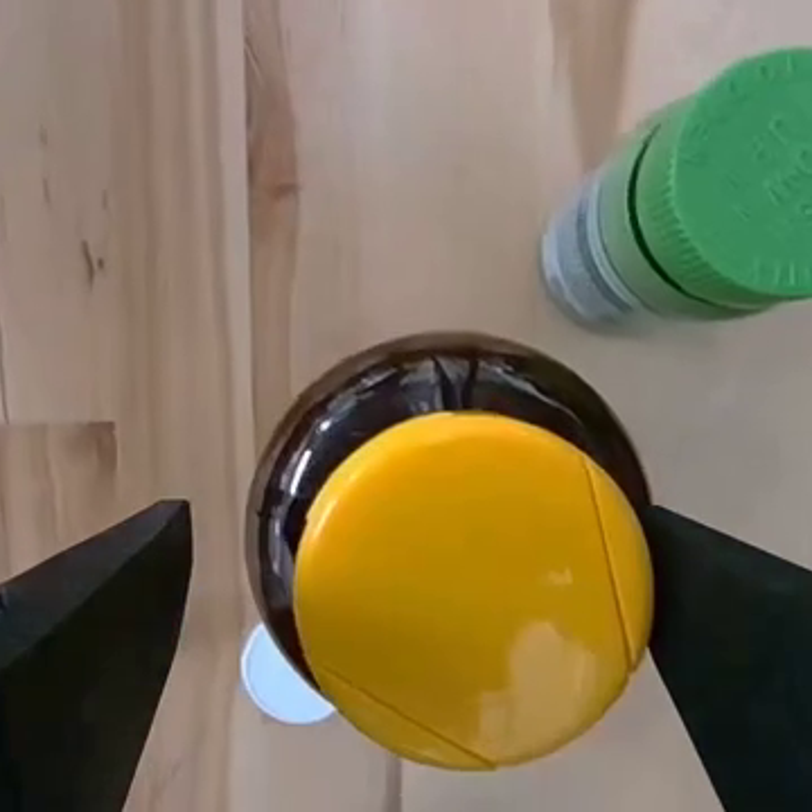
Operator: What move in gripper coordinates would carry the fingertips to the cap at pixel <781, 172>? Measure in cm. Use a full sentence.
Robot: Measured from the fingertips in gripper coordinates, the cap at pixel <781, 172> lies 6.6 centimetres to the right, 5.1 centimetres up and 4.0 centimetres forward.
